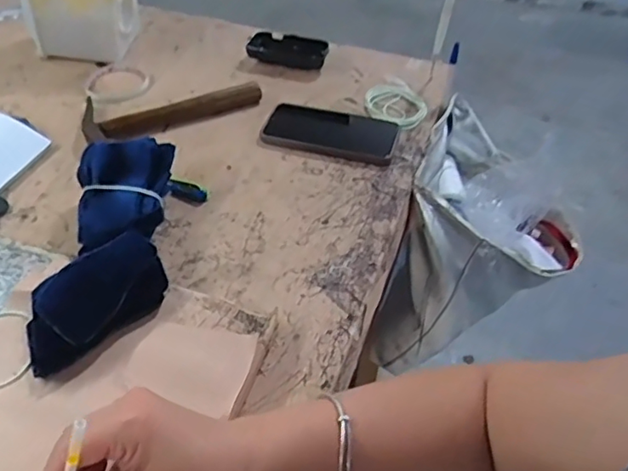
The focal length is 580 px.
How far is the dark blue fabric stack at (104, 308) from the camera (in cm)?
48.4
